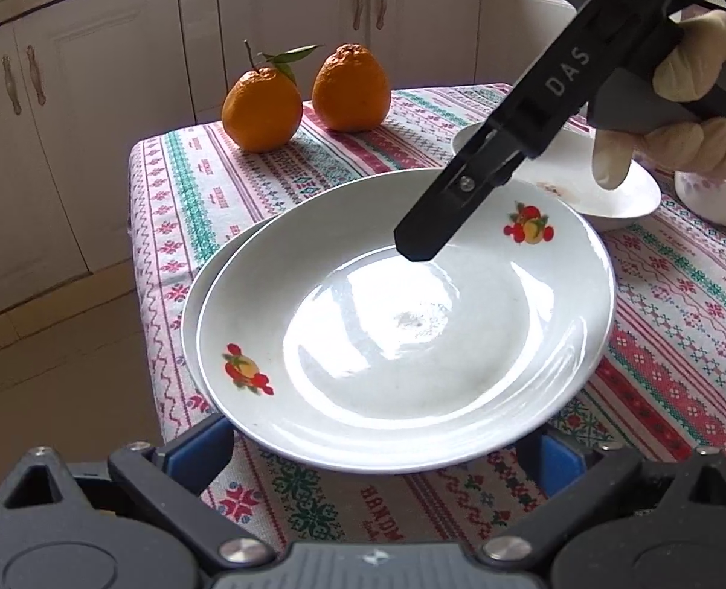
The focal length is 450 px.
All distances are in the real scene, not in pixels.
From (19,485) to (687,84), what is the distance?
0.832ft

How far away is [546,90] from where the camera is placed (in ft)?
0.380

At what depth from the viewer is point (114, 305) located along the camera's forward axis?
1079 millimetres

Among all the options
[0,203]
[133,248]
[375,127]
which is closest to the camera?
[133,248]

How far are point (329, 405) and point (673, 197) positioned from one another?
1.327ft

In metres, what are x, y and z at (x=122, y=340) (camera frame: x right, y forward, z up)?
(-0.589, 0.989, -0.108)

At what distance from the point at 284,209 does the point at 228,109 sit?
136 mm

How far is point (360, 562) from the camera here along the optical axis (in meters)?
0.055

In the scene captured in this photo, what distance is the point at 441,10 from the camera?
105.8cm

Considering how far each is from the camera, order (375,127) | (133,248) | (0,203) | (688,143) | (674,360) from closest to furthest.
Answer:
(688,143)
(674,360)
(133,248)
(375,127)
(0,203)

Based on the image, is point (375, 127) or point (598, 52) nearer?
point (598, 52)

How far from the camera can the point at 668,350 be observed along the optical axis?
214 millimetres

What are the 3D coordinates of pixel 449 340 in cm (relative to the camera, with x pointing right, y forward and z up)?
(3.6, 18.4, -1.9)

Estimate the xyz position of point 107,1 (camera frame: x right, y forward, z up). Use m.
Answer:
(-0.530, 0.669, 0.609)

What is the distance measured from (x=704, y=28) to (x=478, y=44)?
4.082 feet

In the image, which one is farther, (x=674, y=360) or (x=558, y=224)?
(x=674, y=360)

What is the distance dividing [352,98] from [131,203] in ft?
0.751

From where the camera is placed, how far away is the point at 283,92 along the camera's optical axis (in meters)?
0.381

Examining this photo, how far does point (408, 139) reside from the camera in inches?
17.04

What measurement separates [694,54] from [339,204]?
7.41 inches

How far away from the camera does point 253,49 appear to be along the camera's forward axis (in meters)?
0.910

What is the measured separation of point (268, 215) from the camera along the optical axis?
0.321 meters

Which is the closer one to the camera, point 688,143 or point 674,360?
point 688,143
